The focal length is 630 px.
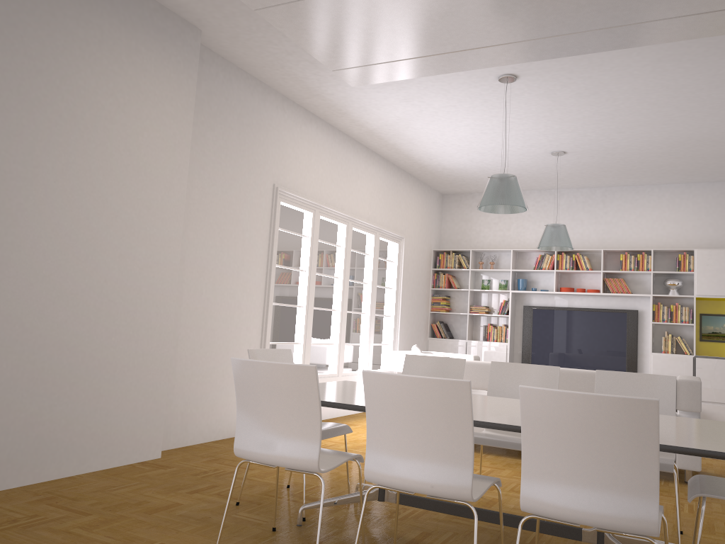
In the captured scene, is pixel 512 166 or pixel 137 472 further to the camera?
pixel 512 166

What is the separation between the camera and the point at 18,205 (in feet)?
12.6

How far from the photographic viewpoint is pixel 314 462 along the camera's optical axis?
2776 mm

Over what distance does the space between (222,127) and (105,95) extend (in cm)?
148

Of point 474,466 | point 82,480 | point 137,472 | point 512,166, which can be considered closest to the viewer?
point 82,480

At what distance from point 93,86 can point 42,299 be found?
149 centimetres

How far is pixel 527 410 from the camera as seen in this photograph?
7.65 ft

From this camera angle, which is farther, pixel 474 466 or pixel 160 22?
pixel 474 466

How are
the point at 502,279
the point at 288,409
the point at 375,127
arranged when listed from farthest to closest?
the point at 502,279 → the point at 375,127 → the point at 288,409

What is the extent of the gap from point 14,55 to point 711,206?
8817mm

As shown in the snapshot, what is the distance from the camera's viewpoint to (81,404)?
426 cm

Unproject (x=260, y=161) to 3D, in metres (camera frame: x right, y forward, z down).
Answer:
(-1.02, 6.31, -0.98)

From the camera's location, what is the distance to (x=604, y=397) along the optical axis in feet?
7.10

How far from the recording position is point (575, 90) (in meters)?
6.04

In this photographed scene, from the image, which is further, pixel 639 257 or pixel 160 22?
pixel 639 257

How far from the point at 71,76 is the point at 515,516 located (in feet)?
12.6

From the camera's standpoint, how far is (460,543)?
3.33 m

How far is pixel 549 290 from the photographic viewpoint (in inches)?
386

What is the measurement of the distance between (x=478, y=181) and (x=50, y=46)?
6.97m

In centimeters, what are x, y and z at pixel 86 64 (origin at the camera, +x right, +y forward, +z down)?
(-188, 428, -132)

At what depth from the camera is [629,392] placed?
400 centimetres

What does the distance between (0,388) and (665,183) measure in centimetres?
881

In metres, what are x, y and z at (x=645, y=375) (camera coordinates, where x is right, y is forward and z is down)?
(1.81, 4.01, 0.75)
